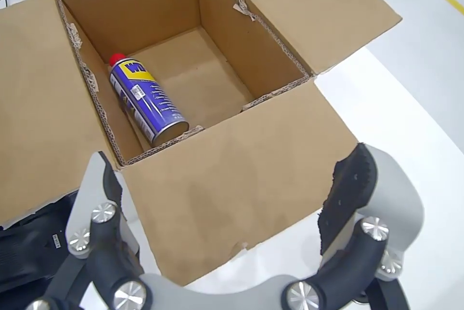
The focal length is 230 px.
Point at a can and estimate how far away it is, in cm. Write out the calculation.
Location: (146, 101)
Edges: (127, 109), (159, 85)
Apparent size = sqrt((159 - 127)^2 + (109 - 85)^2) = 40 px
Real size: about 6.3 cm
Depth = focal length * real size / apparent size = 230 * 6.3 / 40 = 36.2 cm
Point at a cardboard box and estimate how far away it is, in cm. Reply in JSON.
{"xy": [234, 20], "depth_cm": 35.7}
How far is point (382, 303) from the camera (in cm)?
6.6
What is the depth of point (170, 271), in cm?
18.8
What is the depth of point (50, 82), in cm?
24.8
